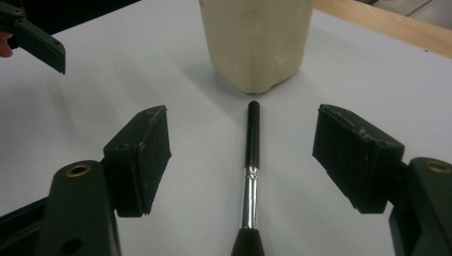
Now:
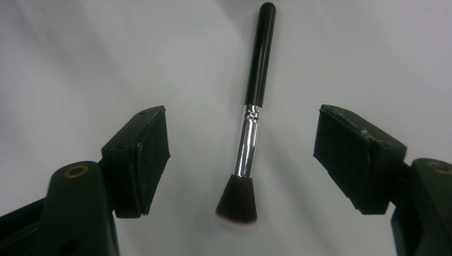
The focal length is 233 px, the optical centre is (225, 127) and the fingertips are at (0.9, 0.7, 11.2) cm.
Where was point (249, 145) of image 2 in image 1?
[251, 199]
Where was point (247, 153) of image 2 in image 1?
[251, 206]
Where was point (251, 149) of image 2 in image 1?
[253, 203]
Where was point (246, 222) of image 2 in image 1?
out of view
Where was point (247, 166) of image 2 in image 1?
[253, 218]
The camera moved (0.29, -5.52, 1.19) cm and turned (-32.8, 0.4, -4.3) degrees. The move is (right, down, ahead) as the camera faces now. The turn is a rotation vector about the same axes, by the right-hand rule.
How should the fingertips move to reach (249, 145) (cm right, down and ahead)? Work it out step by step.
In image 1: (251, 199)
Lens distortion: small
Without the rotation = (251, 199) rotated by (32.8, -0.4, 4.3) degrees = (249, 64)
Shift in y = 64 - 145 = -81 px
Pixels from centre = 64 - 127 = -63 px
Depth = (focal length * move down - pixels from centre * move ahead) / shift = (233 * (-5.52) - (-63) * 1.19) / (-81) = (-1286.16 - (-74.97)) / (-81) = -1211.19 / (-81) = 15.0 cm
Right of the camera = (x - centre x) * depth / focal length = (249 - 225) * 15.0 / 233 = 1.5 cm
Down from the camera = (y - centre y) * depth / focal length = (145 - 127) * 15.0 / 233 = 1.2 cm
Offset = (right, down, depth) - fingertips = (1.5, 1.2, 15.0) - (0.9, 0.7, 11.2) = (0.6, 0.5, 3.8) cm
Between the fingers? no
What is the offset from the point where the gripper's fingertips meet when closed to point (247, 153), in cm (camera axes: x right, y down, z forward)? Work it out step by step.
In image 1: (251, 206)
Lens distortion: small
Without the rotation = (251, 206) rotated by (32.8, -0.4, 4.3) degrees = (248, 70)
Shift in y = 70 - 153 = -83 px
Pixels from centre = 70 - 127 = -57 px
Depth = (focal length * move down - pixels from centre * move ahead) / shift = (233 * (-5.52) - (-57) * 1.19) / (-83) = (-1286.16 - (-67.83)) / (-83) = -1218.33 / (-83) = 14.7 cm
Right of the camera = (x - centre x) * depth / focal length = (247 - 225) * 14.7 / 233 = 1.4 cm
Down from the camera = (y - centre y) * depth / focal length = (153 - 127) * 14.7 / 233 = 1.6 cm
Offset = (right, down, depth) - fingertips = (1.4, 1.6, 14.7) - (0.9, 0.7, 11.2) = (0.5, 0.9, 3.5) cm
Between the fingers? no
